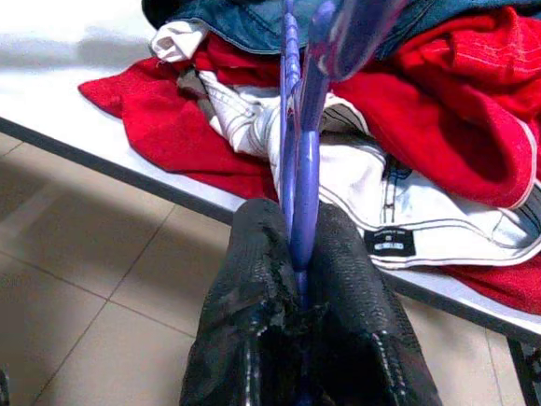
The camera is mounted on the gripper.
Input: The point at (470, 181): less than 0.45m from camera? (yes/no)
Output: Yes.
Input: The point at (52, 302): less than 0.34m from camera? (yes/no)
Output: No.
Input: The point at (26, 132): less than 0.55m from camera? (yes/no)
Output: Yes.
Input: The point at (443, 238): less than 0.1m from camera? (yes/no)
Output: No.
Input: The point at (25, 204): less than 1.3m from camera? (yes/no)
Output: Yes.
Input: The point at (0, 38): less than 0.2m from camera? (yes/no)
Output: No.
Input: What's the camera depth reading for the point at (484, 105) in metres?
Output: 0.252m.
